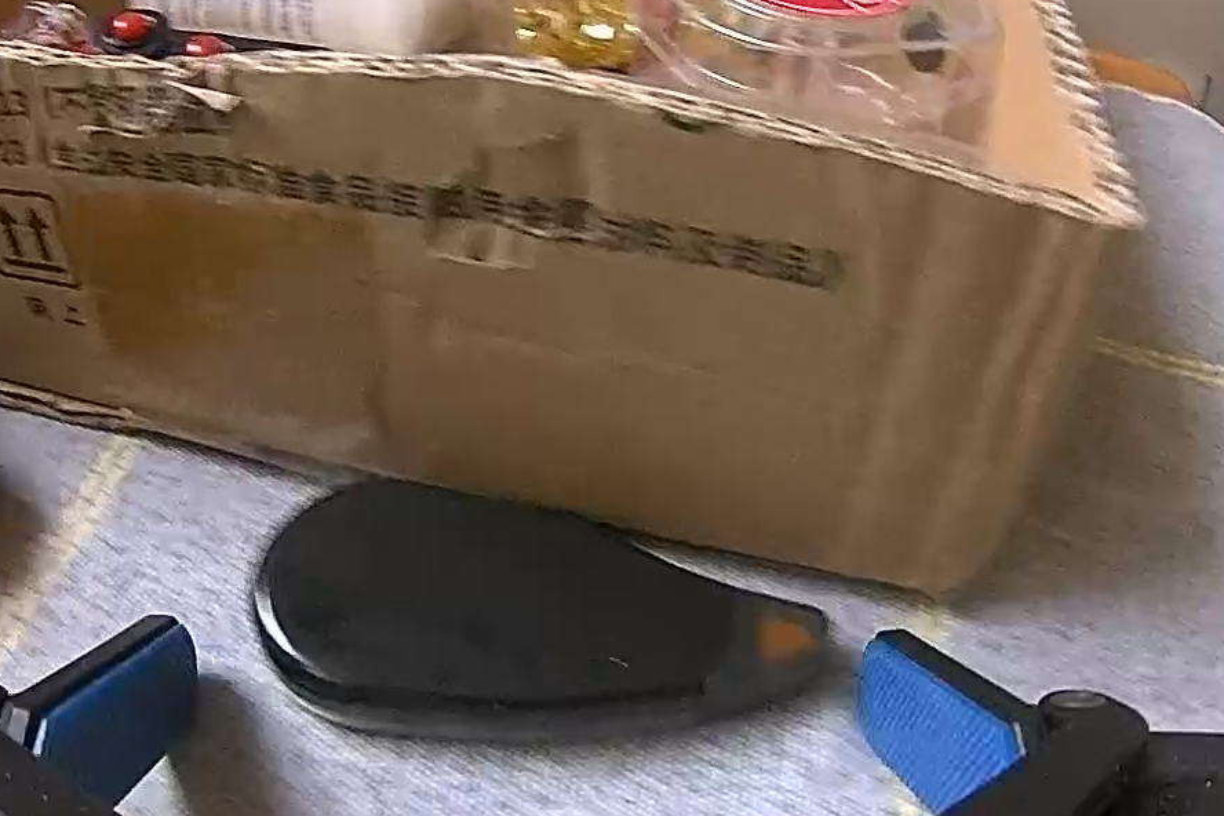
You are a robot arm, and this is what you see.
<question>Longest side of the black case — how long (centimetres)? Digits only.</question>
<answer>8.9</answer>
